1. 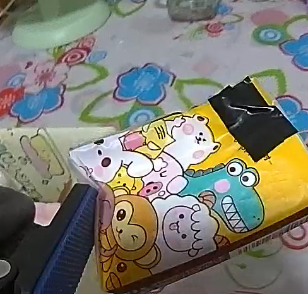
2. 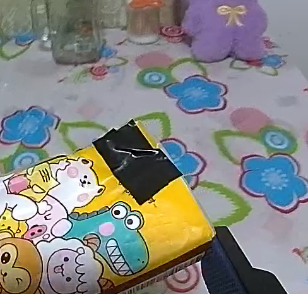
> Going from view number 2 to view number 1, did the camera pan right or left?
left
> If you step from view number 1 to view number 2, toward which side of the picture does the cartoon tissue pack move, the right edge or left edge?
left edge
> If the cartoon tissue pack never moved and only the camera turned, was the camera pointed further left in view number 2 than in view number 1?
no
